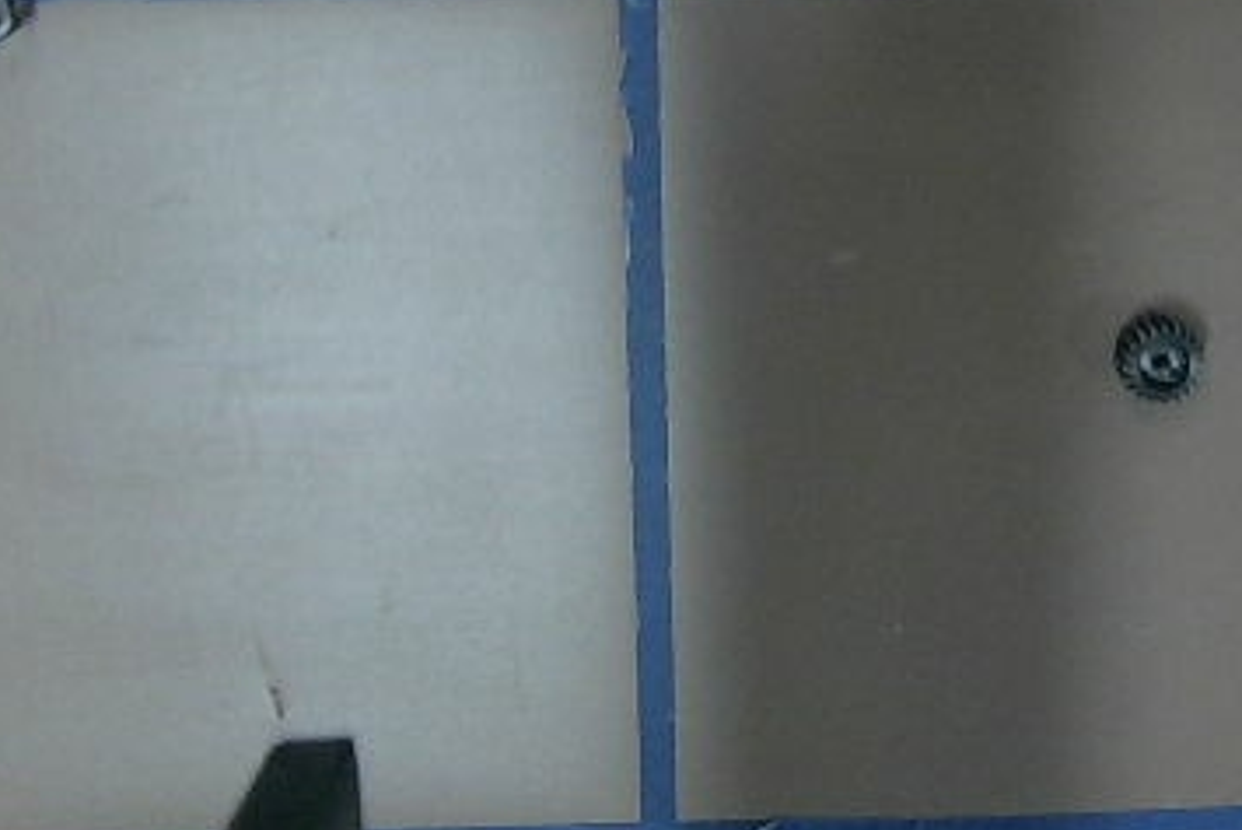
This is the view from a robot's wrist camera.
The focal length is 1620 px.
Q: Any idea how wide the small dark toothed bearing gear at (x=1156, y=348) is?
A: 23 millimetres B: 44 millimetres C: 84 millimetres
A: A: 23 millimetres
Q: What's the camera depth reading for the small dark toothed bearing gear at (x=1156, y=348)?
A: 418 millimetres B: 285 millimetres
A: A: 418 millimetres
